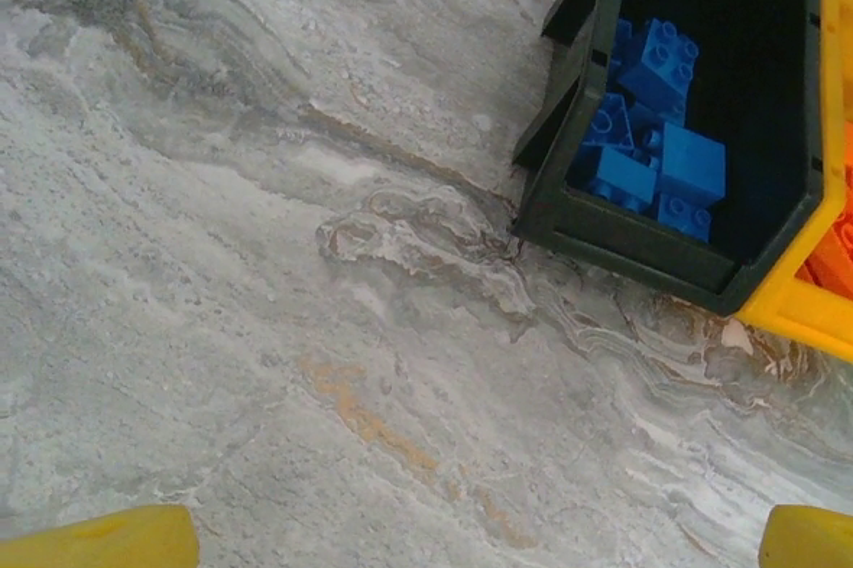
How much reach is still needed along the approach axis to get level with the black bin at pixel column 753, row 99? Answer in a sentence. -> The black bin at pixel column 753, row 99 lies ahead of the gripper tips, along the gripper axis, by 25.2 cm.
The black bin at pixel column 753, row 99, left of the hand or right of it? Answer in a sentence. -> In the photo, the black bin at pixel column 753, row 99 is found to the right of the gripper.
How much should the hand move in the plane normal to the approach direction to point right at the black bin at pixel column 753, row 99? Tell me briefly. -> Go 14.6 cm to the right and 5.1 cm up.
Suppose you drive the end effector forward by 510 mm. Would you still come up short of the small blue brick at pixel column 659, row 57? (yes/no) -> no
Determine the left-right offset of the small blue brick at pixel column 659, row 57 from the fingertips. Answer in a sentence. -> Lining my fingers up with the small blue brick at pixel column 659, row 57 takes a sideways move of 9.2 cm to the right.
